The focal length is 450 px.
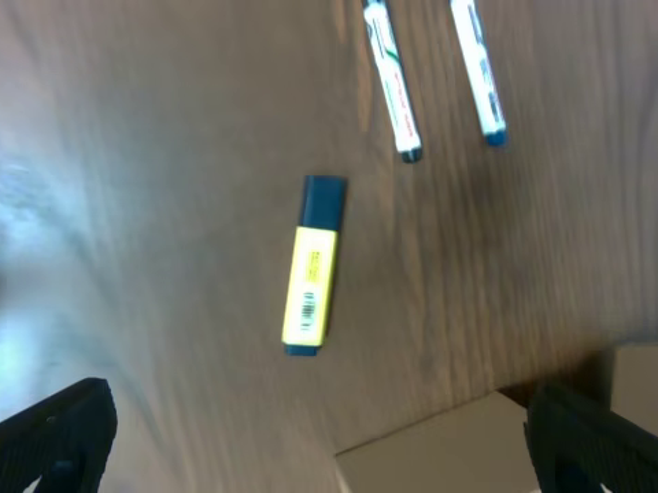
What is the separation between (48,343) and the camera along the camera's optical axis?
0.864 ft

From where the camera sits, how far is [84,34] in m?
0.256

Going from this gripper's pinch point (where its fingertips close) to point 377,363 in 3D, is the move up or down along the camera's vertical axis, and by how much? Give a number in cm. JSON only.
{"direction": "down", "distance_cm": 4.9}

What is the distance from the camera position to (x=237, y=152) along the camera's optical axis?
0.282 metres

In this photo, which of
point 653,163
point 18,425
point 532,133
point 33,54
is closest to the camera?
point 18,425

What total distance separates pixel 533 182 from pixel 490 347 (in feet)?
0.417

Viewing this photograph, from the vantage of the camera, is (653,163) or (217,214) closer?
(217,214)

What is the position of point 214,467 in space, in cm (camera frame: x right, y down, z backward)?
(-7.6, 14.7, -29.2)

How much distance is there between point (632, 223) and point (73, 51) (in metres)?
0.417

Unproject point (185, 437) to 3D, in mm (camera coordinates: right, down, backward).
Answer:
(-94, 125, -287)

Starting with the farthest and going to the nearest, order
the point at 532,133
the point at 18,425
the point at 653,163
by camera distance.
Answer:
the point at 653,163, the point at 532,133, the point at 18,425

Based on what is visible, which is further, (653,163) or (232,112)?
(653,163)

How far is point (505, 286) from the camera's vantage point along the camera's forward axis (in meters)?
0.335

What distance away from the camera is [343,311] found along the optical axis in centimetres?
30.6

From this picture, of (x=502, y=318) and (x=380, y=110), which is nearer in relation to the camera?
(x=380, y=110)

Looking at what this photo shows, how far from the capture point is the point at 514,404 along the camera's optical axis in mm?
320

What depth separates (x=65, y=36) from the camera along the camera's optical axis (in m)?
0.254

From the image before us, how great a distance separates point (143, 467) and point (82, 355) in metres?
0.083

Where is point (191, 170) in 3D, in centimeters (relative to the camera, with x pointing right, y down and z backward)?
(-8.6, -4.7, -27.6)

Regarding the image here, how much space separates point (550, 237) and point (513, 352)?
0.092 meters

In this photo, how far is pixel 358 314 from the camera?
309 mm

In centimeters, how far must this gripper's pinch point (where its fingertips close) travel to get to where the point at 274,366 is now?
21.0

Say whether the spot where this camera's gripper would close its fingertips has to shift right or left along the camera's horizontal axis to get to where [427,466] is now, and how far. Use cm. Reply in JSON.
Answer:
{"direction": "right", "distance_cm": 6.6}

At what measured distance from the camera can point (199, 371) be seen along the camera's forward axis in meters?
0.286

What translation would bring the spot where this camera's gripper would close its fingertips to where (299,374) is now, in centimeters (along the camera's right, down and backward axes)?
(-1.7, 5.3, -20.7)

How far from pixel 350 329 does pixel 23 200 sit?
0.218 m

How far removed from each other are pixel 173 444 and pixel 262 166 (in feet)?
0.622
